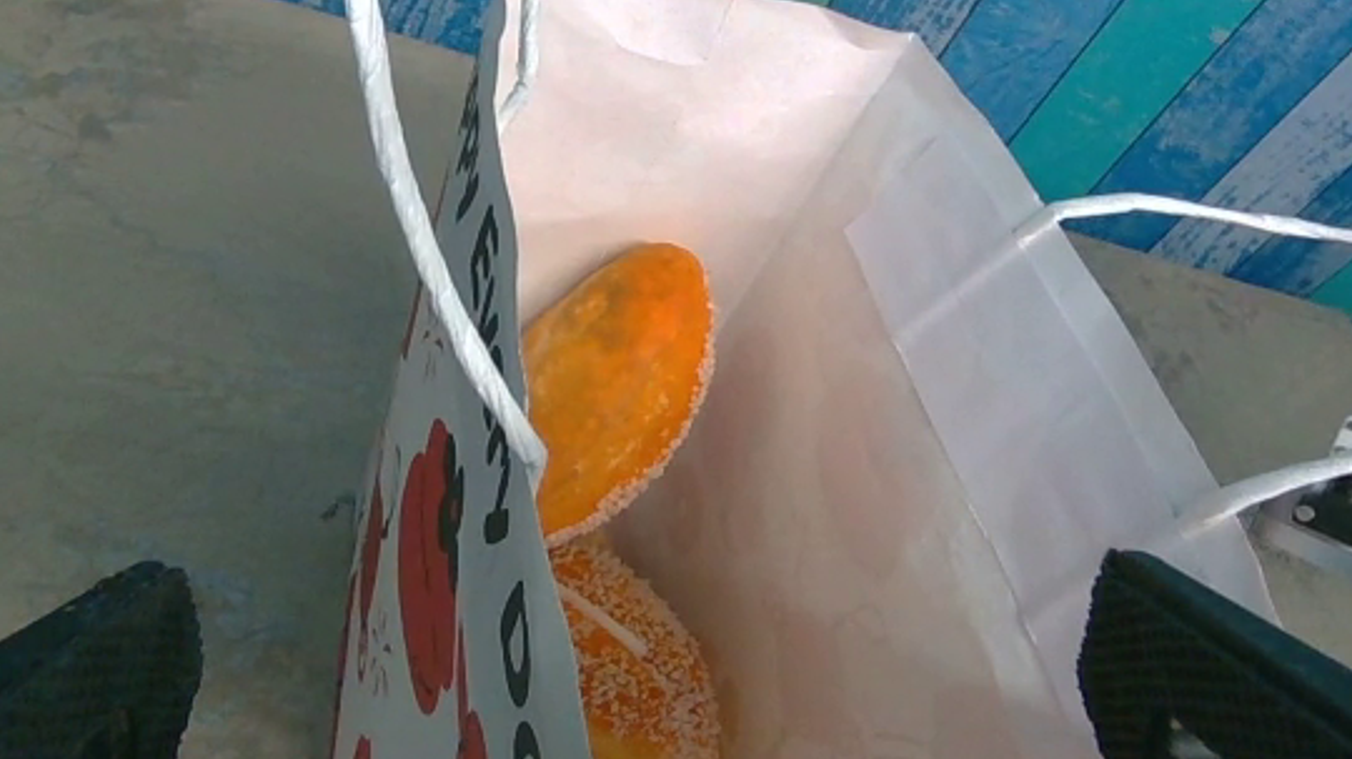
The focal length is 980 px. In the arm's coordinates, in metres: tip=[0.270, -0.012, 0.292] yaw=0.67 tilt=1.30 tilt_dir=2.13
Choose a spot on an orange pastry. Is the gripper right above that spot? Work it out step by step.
Orange pastry: at (619, 354)
Going straight down, the gripper lands at: (550, 718)
Error right in the image: about 0.042 m
Error up in the image: about 0.144 m
Image right, in the arm's axes = (cos(yaw), sin(yaw)) = (cos(0.67), sin(0.67)) = (0.784, 0.621)
Image up, in the arm's axes = (-sin(yaw), cos(yaw)) = (-0.621, 0.784)
Move = error right * image right + error up * image up = 0.042 * (0.784, 0.621) + 0.144 * (-0.621, 0.784) = (-0.056, 0.139) m
Goal = tip + move = (0.270, -0.012) + (-0.056, 0.139) = (0.214, 0.127) m
Length of the move = sqrt((-0.056)^2 + 0.139^2) = 0.150 m
Lined up (within 0.02 m)? 0.150 >= 0.02, so no
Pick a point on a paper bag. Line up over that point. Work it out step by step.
Paper bag: at (937, 424)
Going straight down, the gripper lands at: (550, 718)
Error right in the image: about 0.105 m
Error up in the image: about 0.099 m
Image right, in the arm's axes = (cos(yaw), sin(yaw)) = (cos(0.67), sin(0.67)) = (0.784, 0.621)
Image up, in the arm's axes = (-sin(yaw), cos(yaw)) = (-0.621, 0.784)
Move = error right * image right + error up * image up = 0.105 * (0.784, 0.621) + 0.099 * (-0.621, 0.784) = (0.021, 0.143) m
Goal = tip + move = (0.270, -0.012) + (0.021, 0.143) = (0.291, 0.131) m
Length of the move = sqrt(0.021^2 + 0.143^2) = 0.145 m
Lined up to begin with (within 0.02 m)? 0.145 >= 0.02, so no
